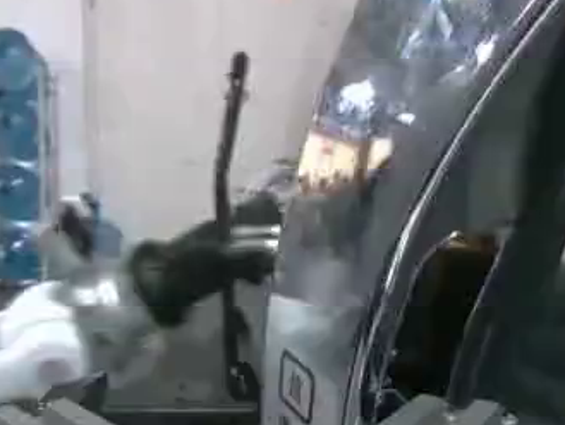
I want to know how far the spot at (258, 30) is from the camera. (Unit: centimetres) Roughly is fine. ~334 cm
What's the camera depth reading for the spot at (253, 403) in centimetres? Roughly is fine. ~111 cm
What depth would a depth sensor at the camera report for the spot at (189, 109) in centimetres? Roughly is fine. ~328 cm
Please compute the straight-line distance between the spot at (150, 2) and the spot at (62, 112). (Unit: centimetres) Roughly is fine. ~79 cm
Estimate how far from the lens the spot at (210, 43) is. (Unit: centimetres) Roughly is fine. ~329 cm
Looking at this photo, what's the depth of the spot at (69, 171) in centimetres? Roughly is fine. ~313 cm
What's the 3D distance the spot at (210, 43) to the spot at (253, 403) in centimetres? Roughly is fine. ~257 cm
